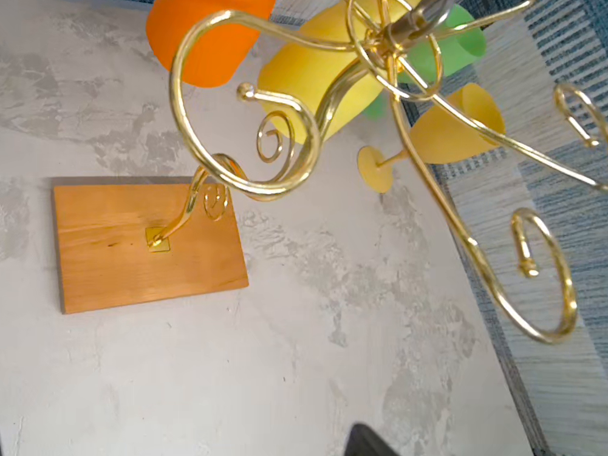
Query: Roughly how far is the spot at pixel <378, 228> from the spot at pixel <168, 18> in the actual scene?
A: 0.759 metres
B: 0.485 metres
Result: B: 0.485 metres
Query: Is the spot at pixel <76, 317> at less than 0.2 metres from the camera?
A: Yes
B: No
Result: B: No
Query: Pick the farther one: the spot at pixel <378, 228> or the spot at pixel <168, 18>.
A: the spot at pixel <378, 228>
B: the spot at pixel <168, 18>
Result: A: the spot at pixel <378, 228>
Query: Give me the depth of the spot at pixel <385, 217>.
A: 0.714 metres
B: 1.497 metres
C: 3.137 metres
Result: A: 0.714 metres
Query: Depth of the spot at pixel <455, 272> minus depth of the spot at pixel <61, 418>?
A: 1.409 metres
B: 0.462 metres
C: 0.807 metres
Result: B: 0.462 metres
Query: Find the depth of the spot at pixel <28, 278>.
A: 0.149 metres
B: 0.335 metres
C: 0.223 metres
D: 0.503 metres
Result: B: 0.335 metres
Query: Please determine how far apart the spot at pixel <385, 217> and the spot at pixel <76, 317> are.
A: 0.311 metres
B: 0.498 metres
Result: B: 0.498 metres
